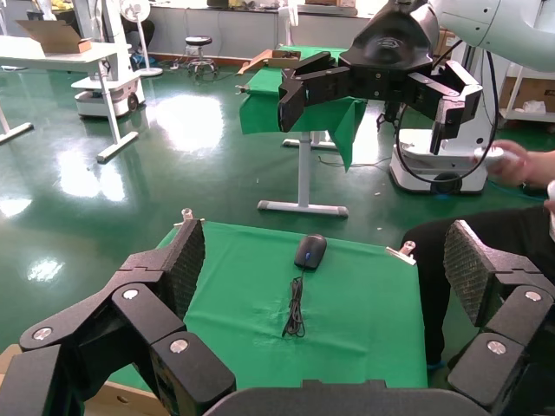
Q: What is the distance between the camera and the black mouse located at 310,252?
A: Depth: 83.2 centimeters.
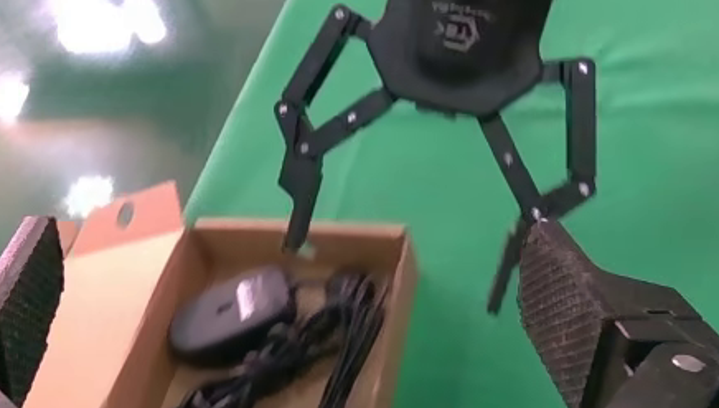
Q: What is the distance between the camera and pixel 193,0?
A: Depth: 261.6 centimeters.
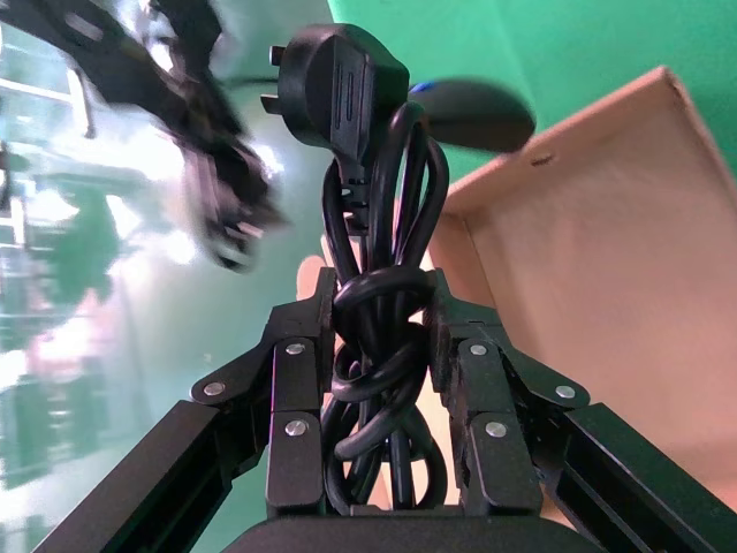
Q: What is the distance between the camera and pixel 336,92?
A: Depth: 14.2 centimeters.
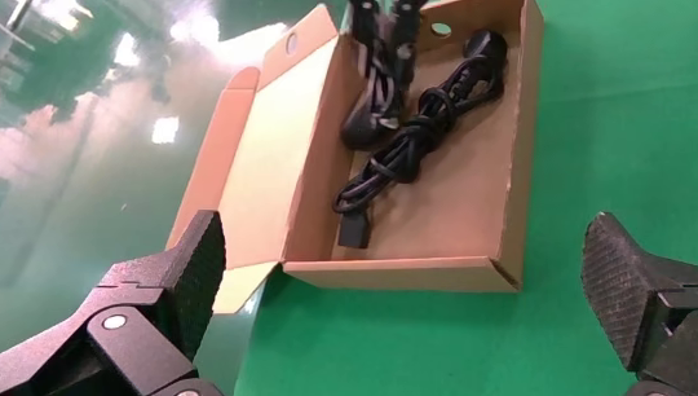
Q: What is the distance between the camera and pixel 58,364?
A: Depth: 10.3 centimeters.
